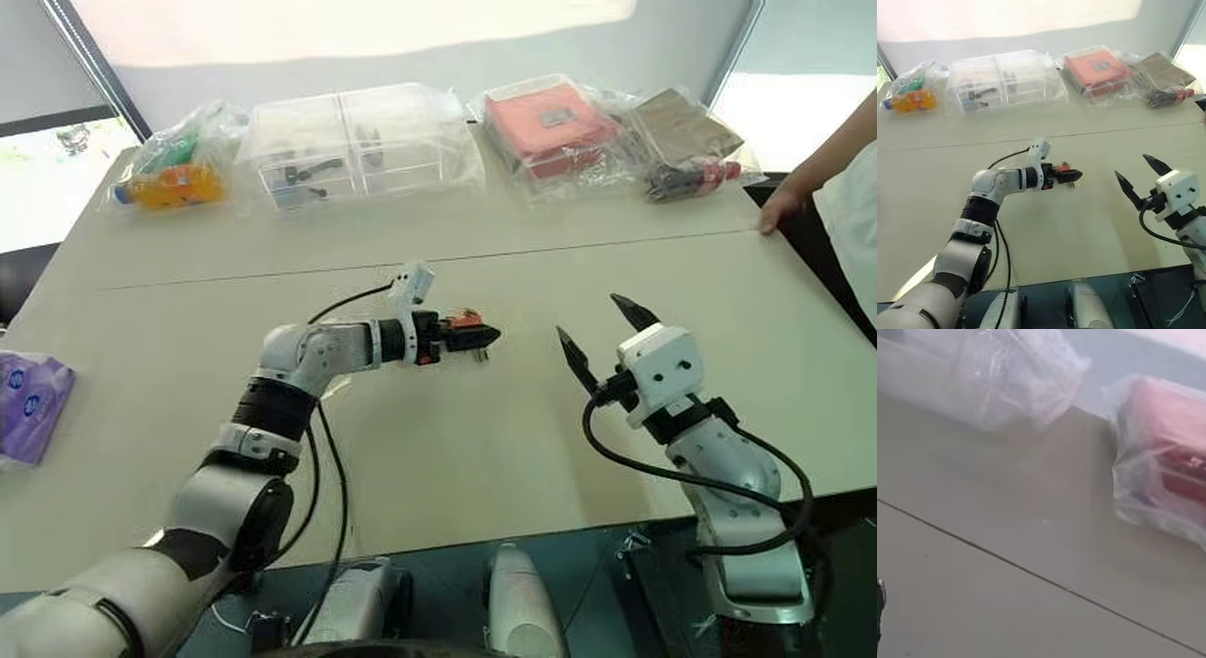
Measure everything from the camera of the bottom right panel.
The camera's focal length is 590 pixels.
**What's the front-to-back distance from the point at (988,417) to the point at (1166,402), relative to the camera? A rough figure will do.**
10 centimeters

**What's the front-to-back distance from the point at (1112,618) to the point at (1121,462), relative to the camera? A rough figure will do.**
15 centimeters

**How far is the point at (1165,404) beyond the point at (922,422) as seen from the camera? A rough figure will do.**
8 centimeters

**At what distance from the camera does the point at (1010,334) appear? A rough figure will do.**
52 centimeters

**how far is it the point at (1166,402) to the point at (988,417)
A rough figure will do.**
19 centimeters

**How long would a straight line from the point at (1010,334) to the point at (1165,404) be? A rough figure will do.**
15 centimeters

